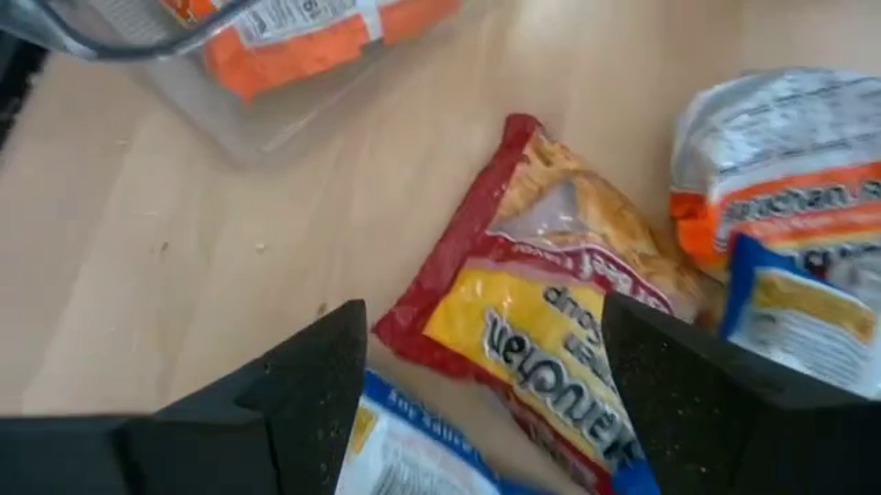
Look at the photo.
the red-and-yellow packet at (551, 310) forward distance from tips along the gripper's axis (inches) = 1.8
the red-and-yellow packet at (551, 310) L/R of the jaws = right
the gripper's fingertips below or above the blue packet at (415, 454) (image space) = above
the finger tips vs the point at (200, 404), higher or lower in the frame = higher
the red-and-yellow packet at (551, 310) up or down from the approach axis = down
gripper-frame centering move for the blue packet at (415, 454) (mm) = 19 to the left and 61 down
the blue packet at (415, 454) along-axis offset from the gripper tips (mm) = 20
